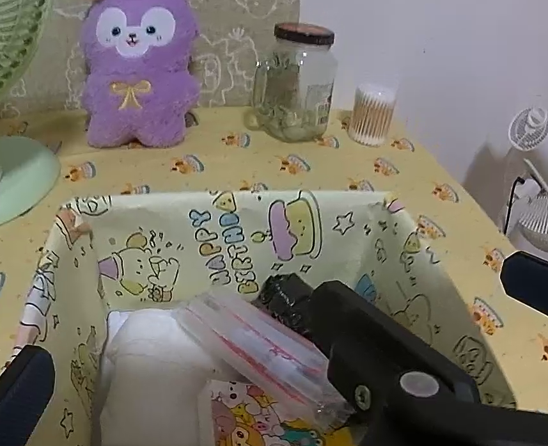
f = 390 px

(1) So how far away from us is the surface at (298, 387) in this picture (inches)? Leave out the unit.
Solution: 6.7
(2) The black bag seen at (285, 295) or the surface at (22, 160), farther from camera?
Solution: surface at (22, 160)
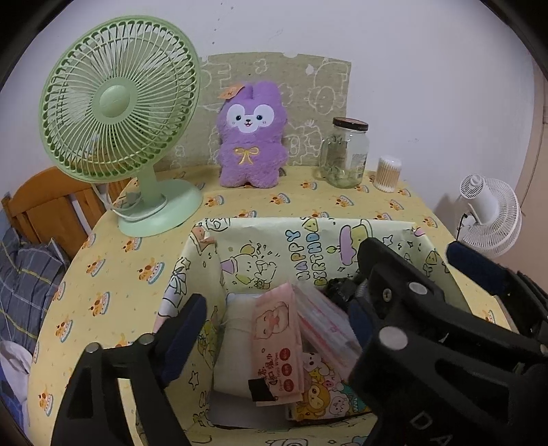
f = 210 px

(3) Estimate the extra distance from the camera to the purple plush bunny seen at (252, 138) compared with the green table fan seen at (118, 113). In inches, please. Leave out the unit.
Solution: 8.1
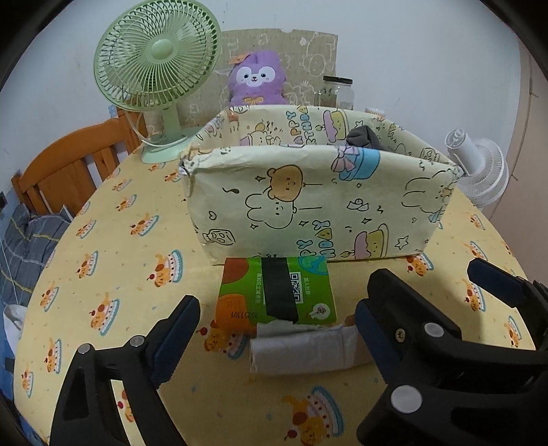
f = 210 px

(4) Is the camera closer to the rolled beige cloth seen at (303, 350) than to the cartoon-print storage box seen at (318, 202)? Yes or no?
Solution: yes
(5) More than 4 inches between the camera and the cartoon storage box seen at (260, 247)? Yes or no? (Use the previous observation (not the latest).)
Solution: yes
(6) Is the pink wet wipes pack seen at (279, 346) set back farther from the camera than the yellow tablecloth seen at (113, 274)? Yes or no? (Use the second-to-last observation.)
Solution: no
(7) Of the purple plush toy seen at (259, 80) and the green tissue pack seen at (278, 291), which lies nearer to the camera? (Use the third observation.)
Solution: green tissue pack
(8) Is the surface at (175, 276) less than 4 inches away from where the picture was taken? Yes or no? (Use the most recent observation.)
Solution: no
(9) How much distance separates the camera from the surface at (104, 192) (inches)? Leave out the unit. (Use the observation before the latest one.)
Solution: 18.1
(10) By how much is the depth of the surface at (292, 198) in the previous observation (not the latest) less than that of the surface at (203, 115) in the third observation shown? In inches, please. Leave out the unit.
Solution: 4.8
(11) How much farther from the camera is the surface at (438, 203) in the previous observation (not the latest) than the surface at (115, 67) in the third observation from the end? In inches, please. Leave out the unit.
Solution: 8.7
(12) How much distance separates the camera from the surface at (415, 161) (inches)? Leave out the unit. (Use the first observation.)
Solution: 19.5
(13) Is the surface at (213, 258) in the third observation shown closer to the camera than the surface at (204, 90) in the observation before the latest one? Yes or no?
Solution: yes
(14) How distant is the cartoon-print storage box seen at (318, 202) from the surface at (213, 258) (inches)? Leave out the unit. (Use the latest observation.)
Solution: 3.7
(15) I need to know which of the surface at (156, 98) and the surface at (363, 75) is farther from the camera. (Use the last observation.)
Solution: surface at (363, 75)
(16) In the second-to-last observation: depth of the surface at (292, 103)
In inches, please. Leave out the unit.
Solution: 15.6
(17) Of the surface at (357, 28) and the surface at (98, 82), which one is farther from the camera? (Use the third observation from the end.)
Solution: surface at (357, 28)
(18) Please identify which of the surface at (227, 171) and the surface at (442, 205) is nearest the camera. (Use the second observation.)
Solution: surface at (227, 171)
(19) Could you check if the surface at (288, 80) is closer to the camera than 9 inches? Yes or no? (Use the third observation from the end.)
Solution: no
